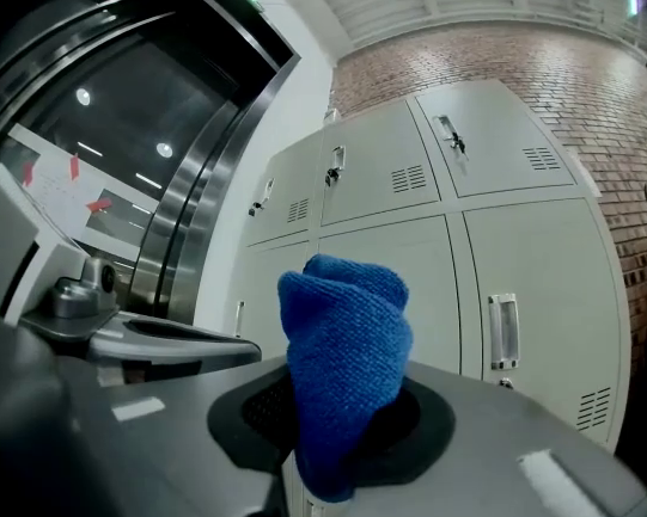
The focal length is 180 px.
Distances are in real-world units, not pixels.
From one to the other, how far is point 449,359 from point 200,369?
0.927 ft

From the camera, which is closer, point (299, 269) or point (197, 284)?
point (299, 269)

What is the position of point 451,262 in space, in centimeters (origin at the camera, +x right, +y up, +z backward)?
(19.8, -0.4, -24.1)

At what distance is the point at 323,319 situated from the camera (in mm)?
61

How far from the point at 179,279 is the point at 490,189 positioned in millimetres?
736

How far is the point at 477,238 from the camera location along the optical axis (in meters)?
0.227

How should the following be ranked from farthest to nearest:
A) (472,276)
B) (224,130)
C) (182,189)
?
(224,130) > (182,189) > (472,276)

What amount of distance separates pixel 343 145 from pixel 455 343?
0.565m

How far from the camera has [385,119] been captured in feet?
1.448

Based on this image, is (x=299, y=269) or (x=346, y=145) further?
(x=346, y=145)

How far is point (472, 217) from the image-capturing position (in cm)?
24.0

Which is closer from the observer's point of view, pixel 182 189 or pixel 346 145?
pixel 346 145

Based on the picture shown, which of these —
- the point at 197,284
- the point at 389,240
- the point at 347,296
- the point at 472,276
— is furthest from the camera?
the point at 197,284

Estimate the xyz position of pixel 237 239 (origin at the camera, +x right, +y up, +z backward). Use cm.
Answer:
(-30.8, 6.9, -61.9)

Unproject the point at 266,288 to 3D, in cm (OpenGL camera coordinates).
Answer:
(-14.9, -7.7, -45.7)

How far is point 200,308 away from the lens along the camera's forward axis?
0.478 metres

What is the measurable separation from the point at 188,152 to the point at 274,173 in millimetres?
442

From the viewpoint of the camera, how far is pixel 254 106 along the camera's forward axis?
28.48 inches

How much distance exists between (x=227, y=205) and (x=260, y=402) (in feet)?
2.226

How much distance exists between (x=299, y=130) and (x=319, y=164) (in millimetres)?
692

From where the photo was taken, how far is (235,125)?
26.82 inches

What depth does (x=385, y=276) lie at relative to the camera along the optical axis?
0.218 ft

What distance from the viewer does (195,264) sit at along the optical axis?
47.1cm
